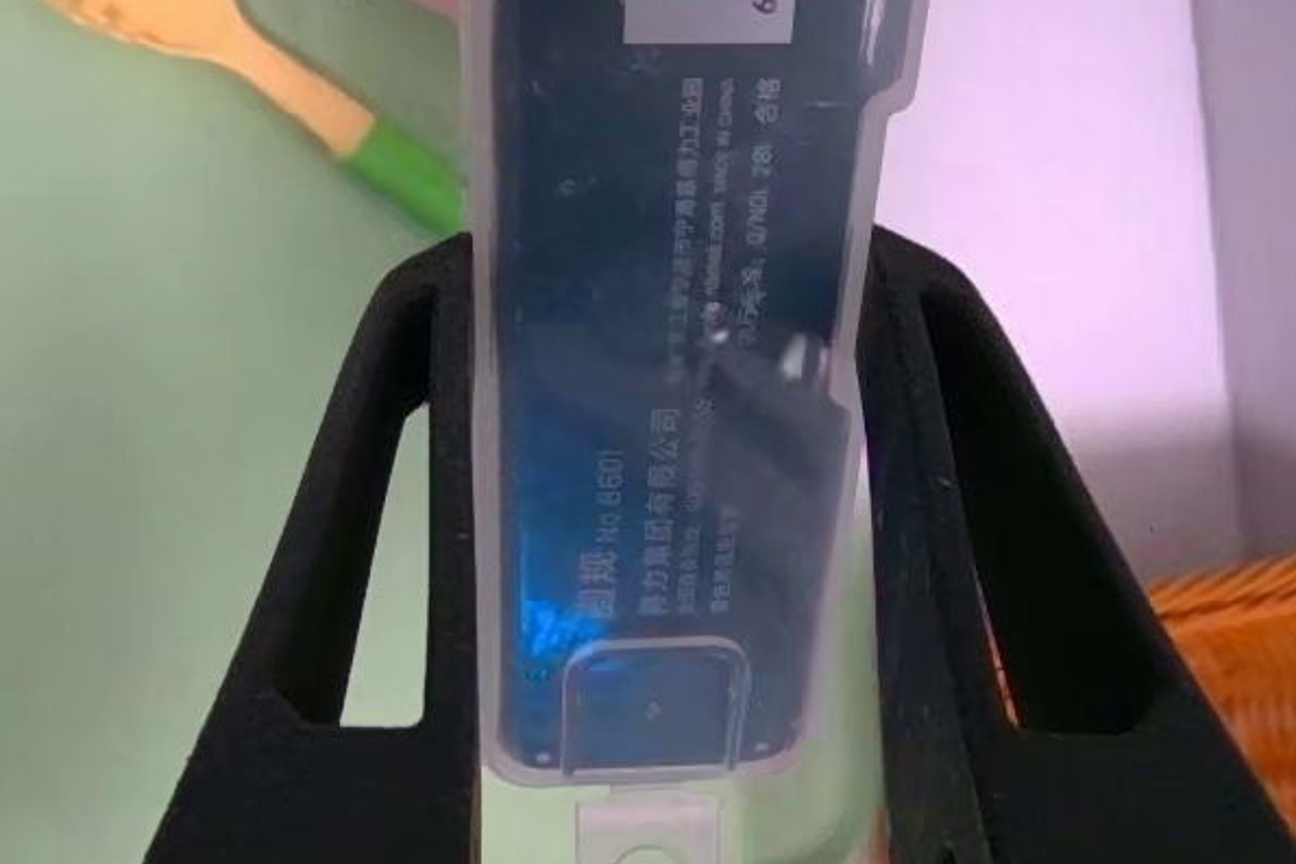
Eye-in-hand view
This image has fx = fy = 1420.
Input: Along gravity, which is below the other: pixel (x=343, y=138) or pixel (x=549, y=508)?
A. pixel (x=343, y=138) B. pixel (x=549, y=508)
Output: A.
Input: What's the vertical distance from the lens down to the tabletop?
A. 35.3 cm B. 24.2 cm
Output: A.
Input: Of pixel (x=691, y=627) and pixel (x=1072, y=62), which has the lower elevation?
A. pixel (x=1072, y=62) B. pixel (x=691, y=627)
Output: A.
